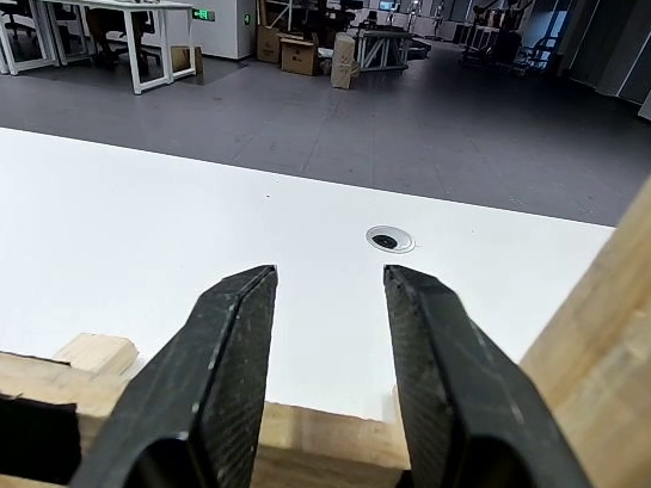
**Question:** Where along the depth axis is the point at (57, 306), counting from the camera? In centimetres, please.
**Answer:** 28.6 centimetres

**Question:** Quick one: depth of the point at (72, 402)? In centimetres, please.
**Answer:** 9.2 centimetres

**Question:** camera to the point at (229, 254) longer than camera to the crossbar seen at (313, 445)?
**Answer:** yep

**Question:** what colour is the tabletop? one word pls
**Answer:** White

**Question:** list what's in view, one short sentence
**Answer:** Two gripper fingers, a tabletop with a round cable hole, wooden bars, desks and cardboard boxes.

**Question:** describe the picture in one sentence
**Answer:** A black two-finger gripper points over a white table with wooden bars in the foreground, and a grey-floored office with desks and boxes lies behind.

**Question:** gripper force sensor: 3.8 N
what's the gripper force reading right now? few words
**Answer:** 3.8 N

